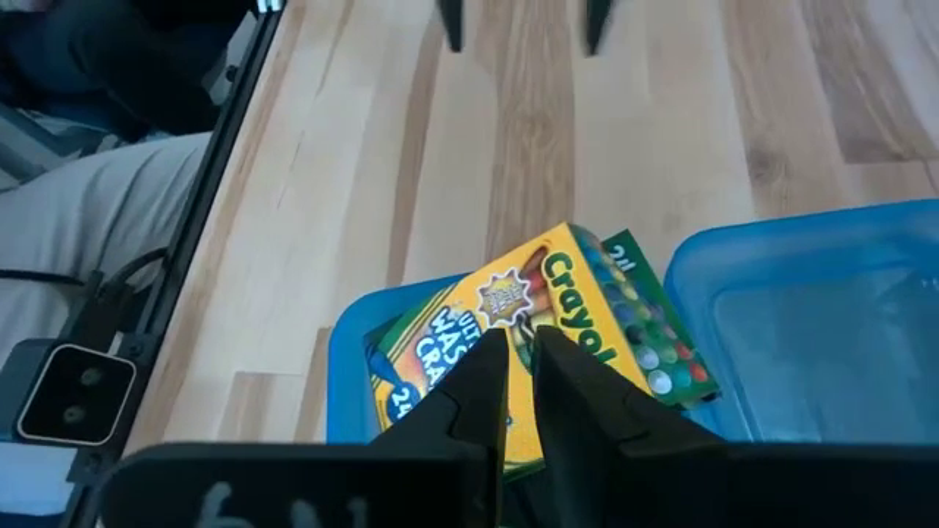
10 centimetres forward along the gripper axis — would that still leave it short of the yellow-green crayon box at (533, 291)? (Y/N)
N
